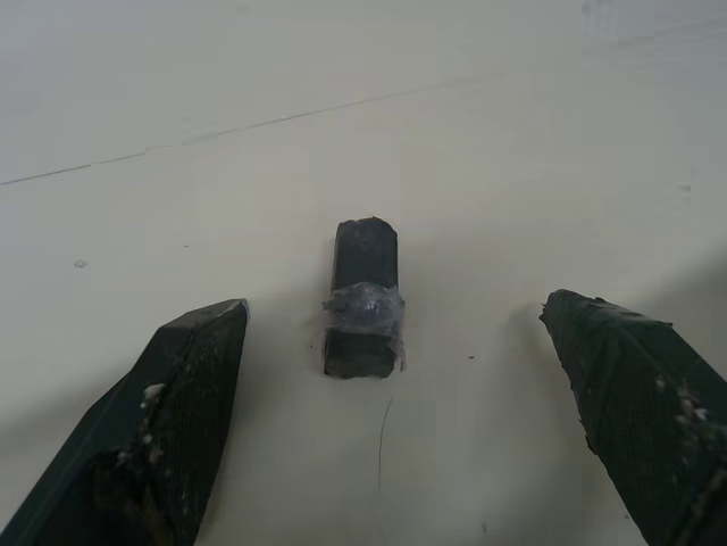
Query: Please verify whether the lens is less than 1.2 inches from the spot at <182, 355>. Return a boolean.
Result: false
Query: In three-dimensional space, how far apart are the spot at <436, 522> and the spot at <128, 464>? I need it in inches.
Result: 2.4 inches
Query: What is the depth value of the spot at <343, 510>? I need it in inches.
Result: 3.5 inches
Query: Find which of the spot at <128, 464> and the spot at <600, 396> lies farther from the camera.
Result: the spot at <600, 396>
